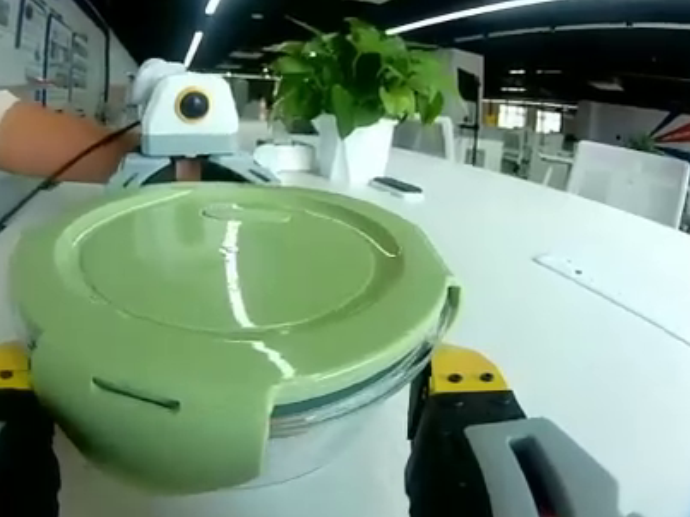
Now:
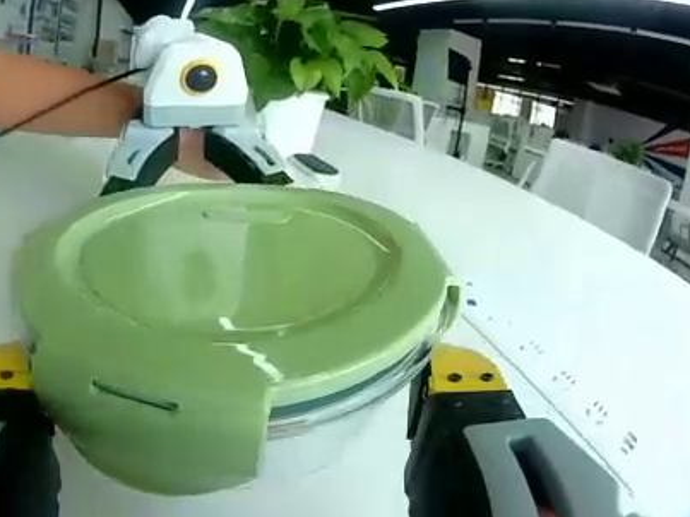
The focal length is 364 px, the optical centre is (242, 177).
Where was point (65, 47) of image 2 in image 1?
[79, 93]
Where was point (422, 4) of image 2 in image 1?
[424, 26]
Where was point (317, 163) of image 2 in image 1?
[400, 184]
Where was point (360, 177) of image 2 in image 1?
[435, 193]
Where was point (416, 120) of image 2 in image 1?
[447, 140]
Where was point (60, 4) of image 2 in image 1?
[71, 50]
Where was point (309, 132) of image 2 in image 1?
[382, 157]
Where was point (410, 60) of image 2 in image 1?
hidden
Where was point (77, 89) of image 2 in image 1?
moved
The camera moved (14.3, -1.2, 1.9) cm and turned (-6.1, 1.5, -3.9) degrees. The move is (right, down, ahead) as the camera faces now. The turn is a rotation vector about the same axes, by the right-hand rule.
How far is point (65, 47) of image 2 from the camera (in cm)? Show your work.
Match in image 1: (79, 93)
Lens distortion: too large to triangulate
Estimated depth ≈ 434.8 cm
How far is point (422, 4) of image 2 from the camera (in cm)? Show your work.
Match in image 1: (424, 26)
Lens distortion: too large to triangulate
Estimated depth ≈ 449.4 cm
